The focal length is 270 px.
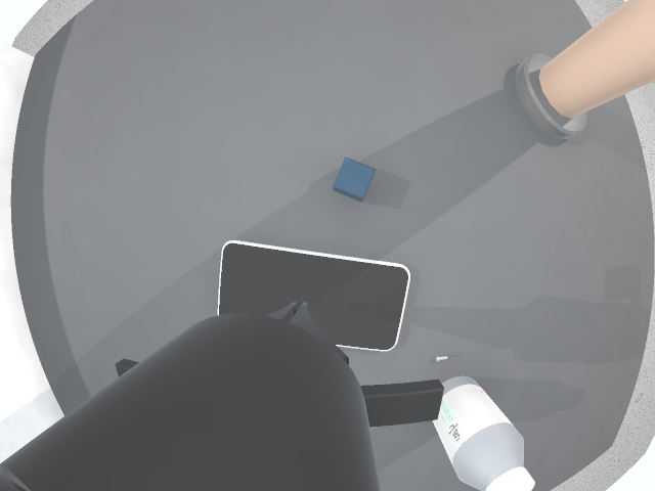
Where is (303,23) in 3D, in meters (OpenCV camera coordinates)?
(-0.022, -0.204, 0.189)

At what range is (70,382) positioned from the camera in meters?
0.228

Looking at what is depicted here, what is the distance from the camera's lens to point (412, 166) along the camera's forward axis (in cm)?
19.3

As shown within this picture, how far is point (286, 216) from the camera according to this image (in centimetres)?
19.9

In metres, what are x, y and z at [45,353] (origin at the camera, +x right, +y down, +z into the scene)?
(-0.439, 0.168, 0.229)

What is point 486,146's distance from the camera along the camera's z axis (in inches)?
7.41

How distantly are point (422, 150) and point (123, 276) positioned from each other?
0.958ft

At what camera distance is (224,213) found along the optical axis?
201 mm

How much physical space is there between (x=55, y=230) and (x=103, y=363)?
175 mm

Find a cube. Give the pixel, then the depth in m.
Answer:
(353, 179), 0.173 m

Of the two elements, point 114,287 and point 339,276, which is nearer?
point 339,276

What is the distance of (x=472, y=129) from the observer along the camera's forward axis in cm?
18.8

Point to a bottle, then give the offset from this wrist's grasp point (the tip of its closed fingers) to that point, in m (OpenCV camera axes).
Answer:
(481, 439), offset (0.116, 0.086, -0.048)

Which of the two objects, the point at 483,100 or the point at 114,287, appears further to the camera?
the point at 114,287

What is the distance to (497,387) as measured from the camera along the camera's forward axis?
19.9cm

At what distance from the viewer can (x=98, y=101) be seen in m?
0.202

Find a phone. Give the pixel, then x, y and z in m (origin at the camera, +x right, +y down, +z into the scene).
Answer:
(321, 280), at (-0.004, 0.025, 0.192)

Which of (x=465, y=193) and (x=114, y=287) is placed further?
(x=114, y=287)

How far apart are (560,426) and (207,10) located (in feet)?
2.124

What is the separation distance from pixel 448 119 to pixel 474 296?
0.146m

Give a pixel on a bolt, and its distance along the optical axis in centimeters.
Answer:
(445, 357), 19.6 centimeters
